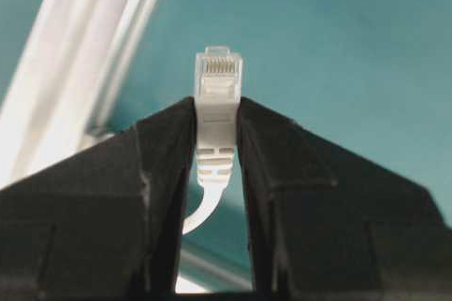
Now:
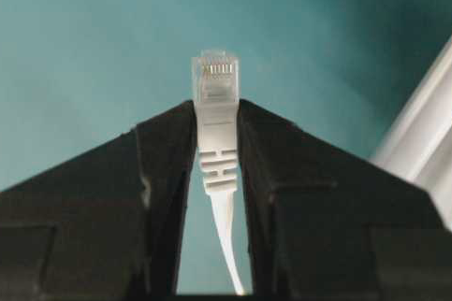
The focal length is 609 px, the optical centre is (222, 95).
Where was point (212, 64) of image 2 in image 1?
moved
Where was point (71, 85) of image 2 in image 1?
out of view
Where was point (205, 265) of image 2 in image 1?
out of view
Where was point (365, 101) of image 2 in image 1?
out of view
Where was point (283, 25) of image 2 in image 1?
out of view
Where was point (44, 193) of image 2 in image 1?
on the gripper
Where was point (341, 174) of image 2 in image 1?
on the gripper
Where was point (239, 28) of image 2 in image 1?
out of view
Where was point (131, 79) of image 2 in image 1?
out of view
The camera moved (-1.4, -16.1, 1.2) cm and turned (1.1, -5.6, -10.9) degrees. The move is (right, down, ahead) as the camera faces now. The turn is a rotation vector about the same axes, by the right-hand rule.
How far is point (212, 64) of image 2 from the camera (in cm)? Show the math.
Match in image 1: it moved, so can't triangulate
Depth by eye ≈ 15.0 cm
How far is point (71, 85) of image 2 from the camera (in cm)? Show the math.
Match in image 1: out of view, so can't triangulate
Depth by eye ≈ 23.5 cm
